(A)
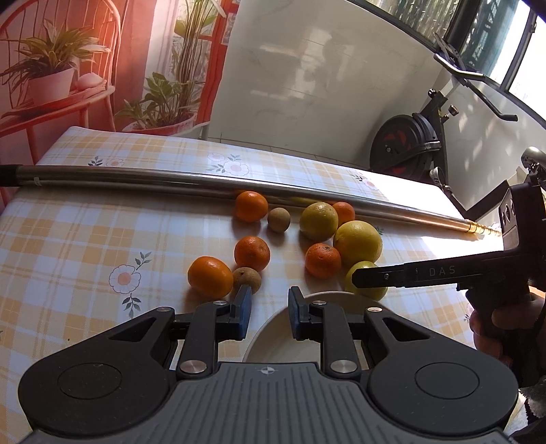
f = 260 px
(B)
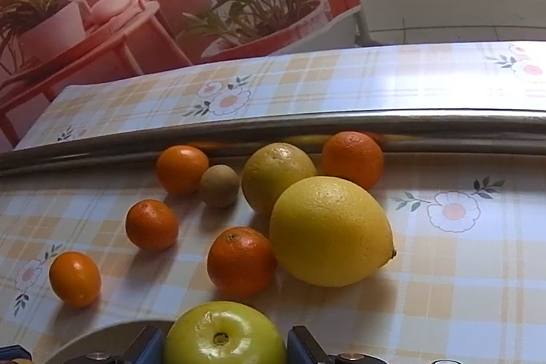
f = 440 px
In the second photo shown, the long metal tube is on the right.
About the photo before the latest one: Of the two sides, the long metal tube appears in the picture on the left.
